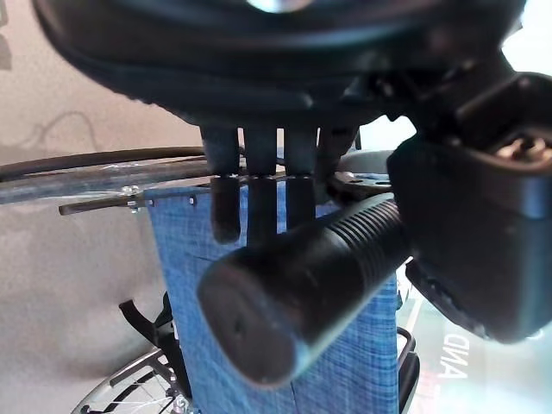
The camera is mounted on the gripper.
How far off is the spot at pixel <49, 150> from whoever took this picture, in centimeters?

60.4 cm

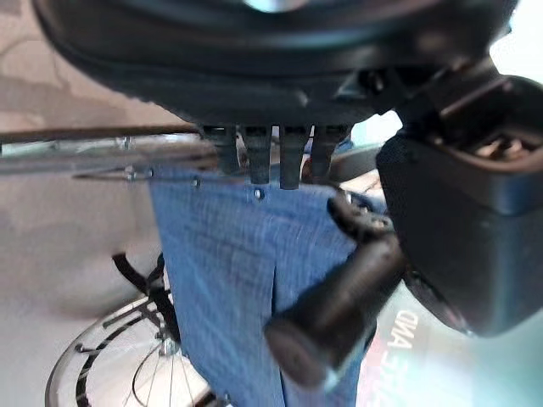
How far off is the spot at pixel <472, 324> from whoever took this picture, in centimeters?

6.6 cm

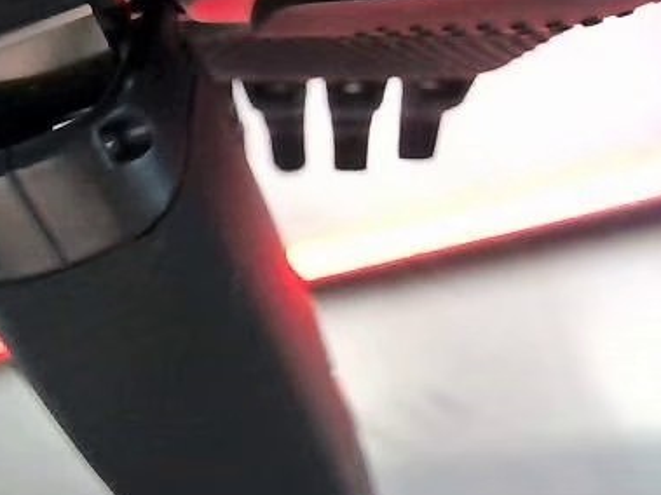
How far off is the spot at pixel <264, 23> from whoever took this picture, in centimeters?

6.7 cm

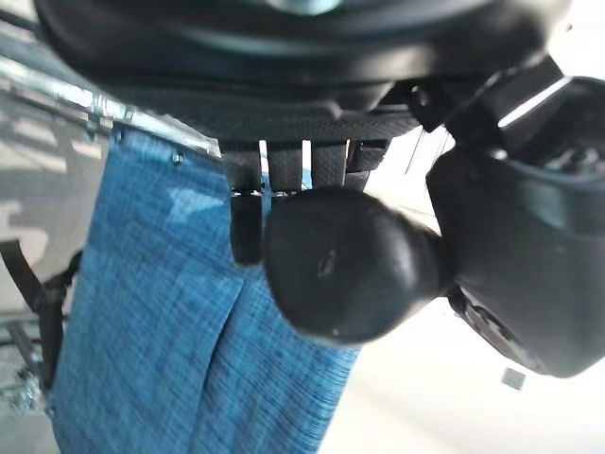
How far off is the spot at pixel <267, 129> from whoever took this picture, in centimeters?

7.4 cm

